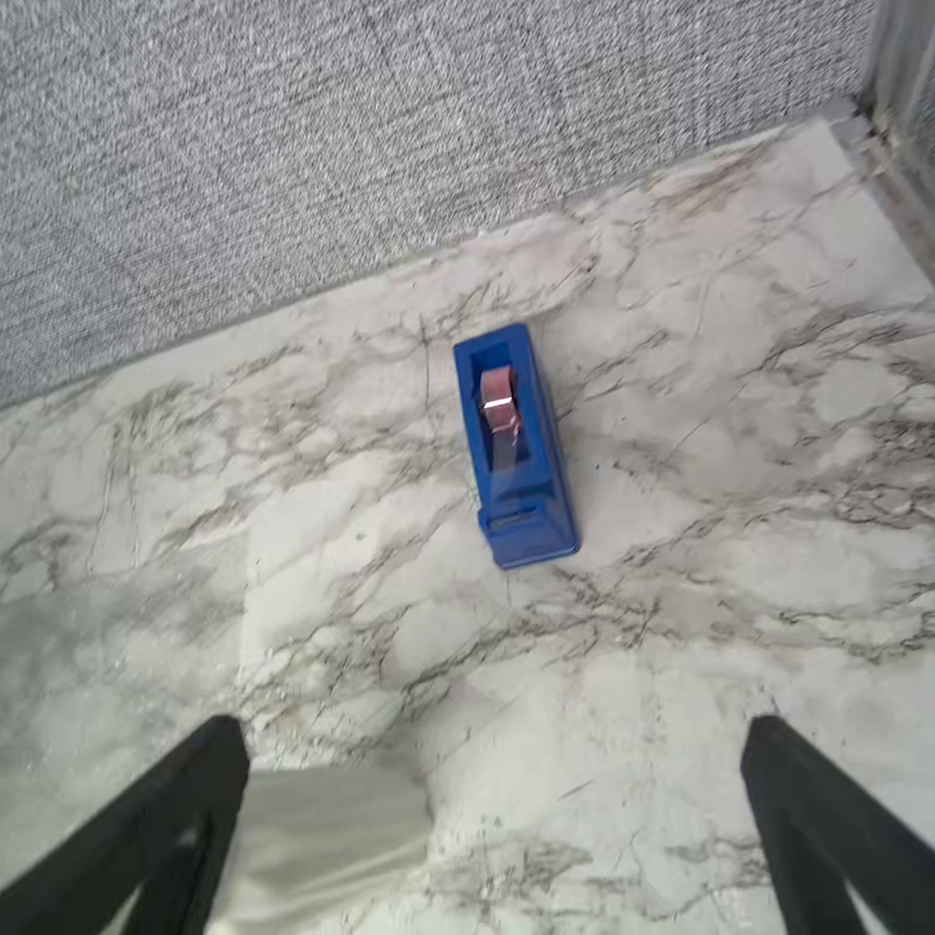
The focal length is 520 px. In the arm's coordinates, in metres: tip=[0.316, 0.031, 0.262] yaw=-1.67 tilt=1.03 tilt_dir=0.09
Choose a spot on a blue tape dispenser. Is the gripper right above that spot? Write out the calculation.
Blue tape dispenser: at (527, 523)
Going straight down, the gripper lands at: (629, 777)
Offset right in the image ≈ -0.042 m
Offset up in the image ≈ 0.126 m
Image right, in the arm's axes = (cos(yaw), sin(yaw)) = (cos(-1.67), sin(-1.67)) = (-0.099, -0.995)
Image up, in the arm's axes = (-sin(yaw), cos(yaw)) = (0.995, -0.099)
Move = offset right × image right + offset up × image up = -0.042 × (-0.099, -0.995) + 0.126 × (0.995, -0.099) = (0.130, 0.029) m
Goal = tip + move = (0.316, 0.031) + (0.130, 0.029) = (0.446, 0.060) m
Length of the move = √(0.130² + 0.029²) = 0.133 m
Lined up (within 0.02 m)? 0.133 ≥ 0.02, so no
